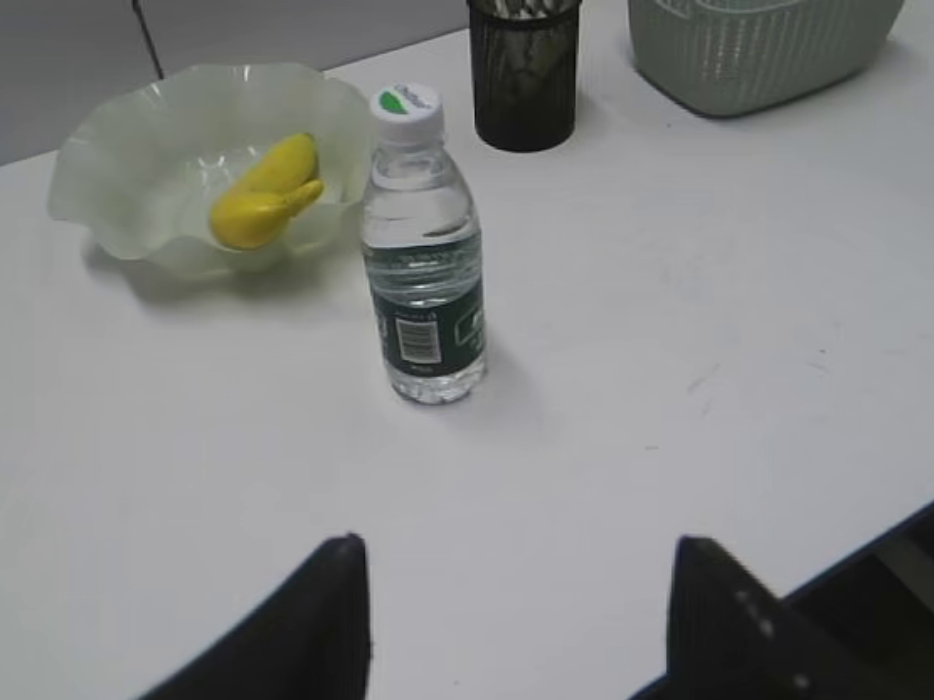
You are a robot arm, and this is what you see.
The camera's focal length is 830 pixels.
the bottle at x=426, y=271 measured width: 6 cm
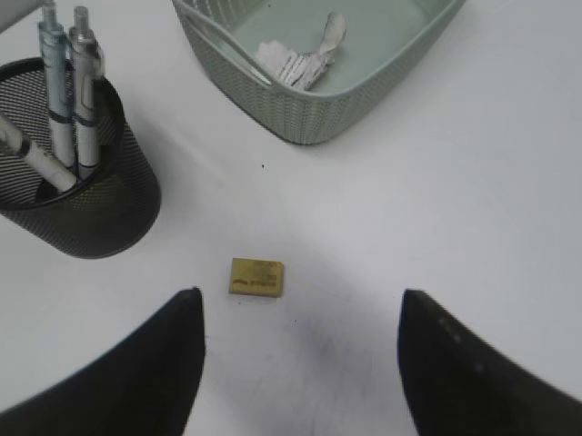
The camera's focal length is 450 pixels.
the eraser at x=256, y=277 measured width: 2 cm
